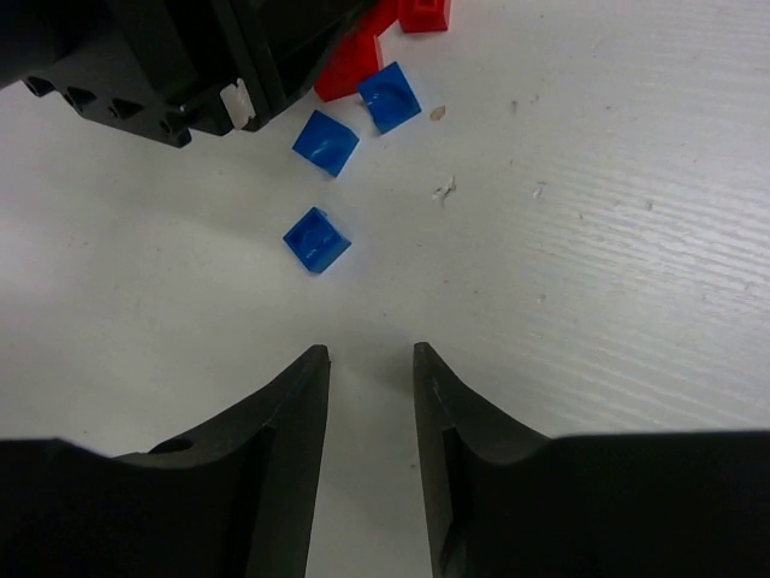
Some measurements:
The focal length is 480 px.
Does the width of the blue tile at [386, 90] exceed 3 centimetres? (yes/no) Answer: No
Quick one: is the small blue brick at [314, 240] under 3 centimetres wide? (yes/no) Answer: Yes
